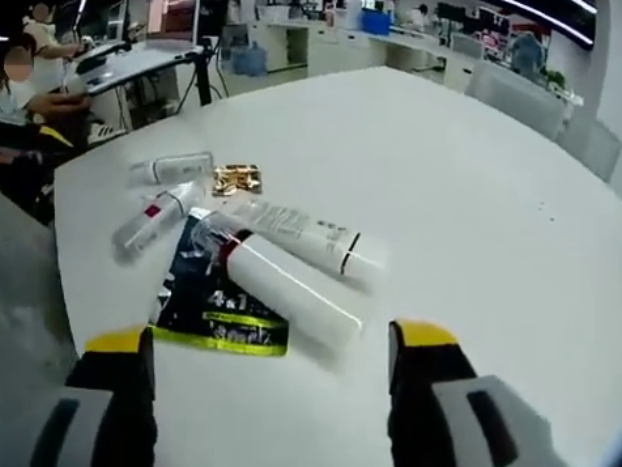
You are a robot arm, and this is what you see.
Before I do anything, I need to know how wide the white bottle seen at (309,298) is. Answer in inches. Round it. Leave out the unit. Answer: 2
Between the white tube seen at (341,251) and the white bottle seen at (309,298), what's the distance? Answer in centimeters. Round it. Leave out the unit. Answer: 6
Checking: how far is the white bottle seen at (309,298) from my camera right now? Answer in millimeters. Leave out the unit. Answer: 191
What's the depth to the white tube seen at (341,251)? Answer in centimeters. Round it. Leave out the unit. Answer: 23
